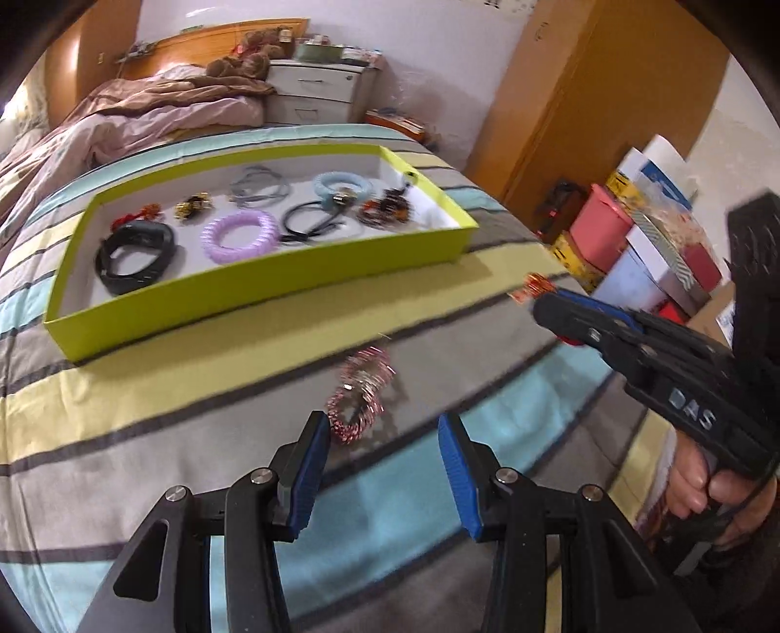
Prompt: Would the centre of the photo get closer to the black wristband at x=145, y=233 if the black wristband were nudged slightly rightward?
Response: Yes

Prompt: Which direction, right or left, would the pink rhinestone hair clip need to go to end up on the other side of the black wristband as seen by the camera?
Response: Left

Prompt: To turn away from the lime-green tray at x=169, y=304, should the wrist camera pan right or left?
Response: Right

